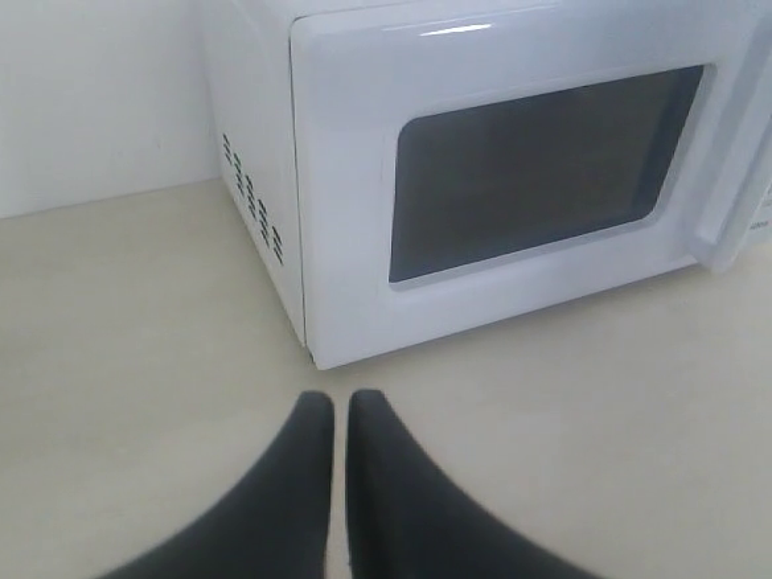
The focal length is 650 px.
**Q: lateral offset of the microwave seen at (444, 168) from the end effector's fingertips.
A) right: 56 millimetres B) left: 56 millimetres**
A

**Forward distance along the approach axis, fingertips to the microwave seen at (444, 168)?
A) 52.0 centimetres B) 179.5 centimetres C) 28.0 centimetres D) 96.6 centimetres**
C

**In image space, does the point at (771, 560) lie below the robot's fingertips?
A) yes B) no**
A

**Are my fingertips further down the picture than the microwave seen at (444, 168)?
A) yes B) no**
A

